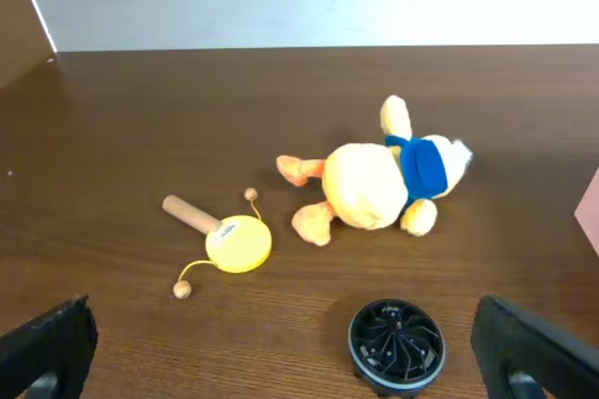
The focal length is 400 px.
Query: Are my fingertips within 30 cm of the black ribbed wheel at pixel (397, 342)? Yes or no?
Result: yes
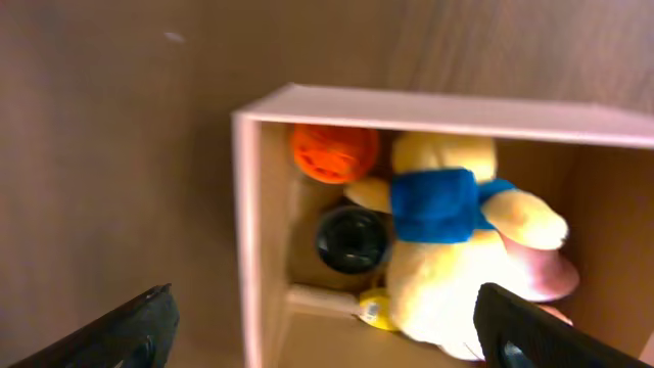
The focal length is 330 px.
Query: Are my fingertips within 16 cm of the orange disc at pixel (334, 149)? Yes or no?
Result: yes
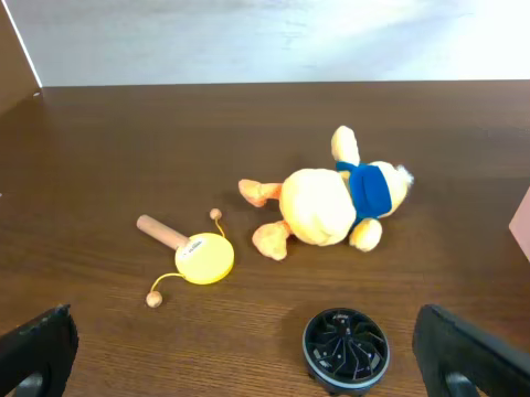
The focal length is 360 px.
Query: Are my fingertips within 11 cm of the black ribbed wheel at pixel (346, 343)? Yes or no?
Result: no
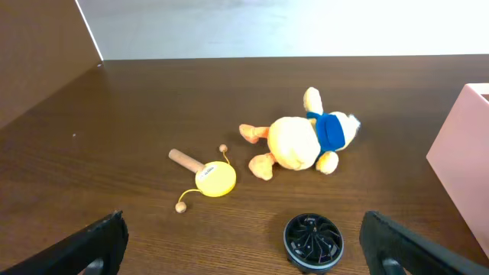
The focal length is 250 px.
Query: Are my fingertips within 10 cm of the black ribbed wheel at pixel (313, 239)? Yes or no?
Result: no
